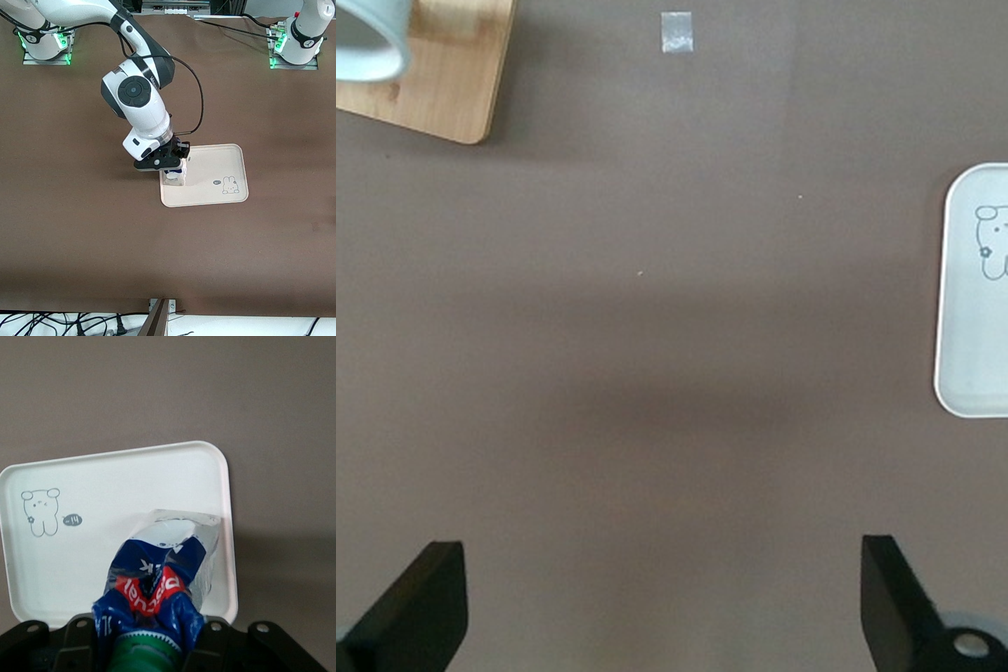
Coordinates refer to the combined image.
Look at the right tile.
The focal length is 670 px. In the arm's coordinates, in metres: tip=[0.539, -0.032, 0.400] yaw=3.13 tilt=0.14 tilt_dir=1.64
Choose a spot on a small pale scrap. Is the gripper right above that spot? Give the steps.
Small pale scrap: pixel (679, 32)
Where the gripper would land: (691, 264)
Error right in the image ≈ -0.004 m
Error up in the image ≈ 0.184 m
Image right, in the arm's axes = (cos(yaw), sin(yaw)) = (cos(3.13), sin(3.13)) = (-1.000, 0.012)
Image up, in the arm's axes = (-sin(yaw), cos(yaw)) = (-0.012, -1.000)
Move = error right * image right + error up * image up = -0.004 * (-1.000, 0.012) + 0.184 * (-0.012, -1.000) = (0.002, -0.184) m
Target = tip + move = (0.539, -0.032) + (0.002, -0.184) = (0.541, -0.216) m
Distance to move = sqrt(0.002^2 + (-0.184)^2) = 0.184 m
Lined up (within 0.02 m)? 0.184 >= 0.02, so no
